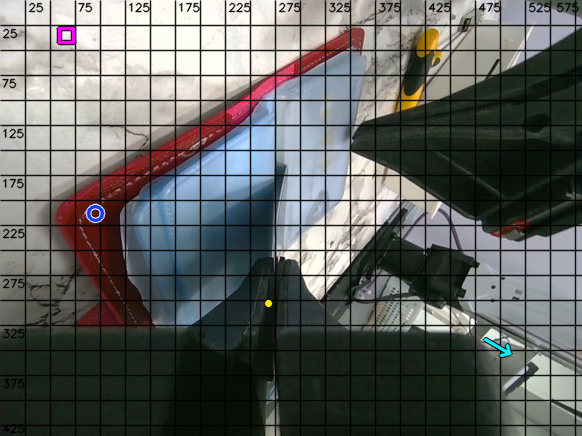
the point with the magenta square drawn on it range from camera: 0.070 m
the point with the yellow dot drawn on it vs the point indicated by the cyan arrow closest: The point with the yellow dot drawn on it
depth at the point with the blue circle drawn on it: 0.089 m
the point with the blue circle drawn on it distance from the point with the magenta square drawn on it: 0.040 m
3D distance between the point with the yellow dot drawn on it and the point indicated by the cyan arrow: 1.029 m
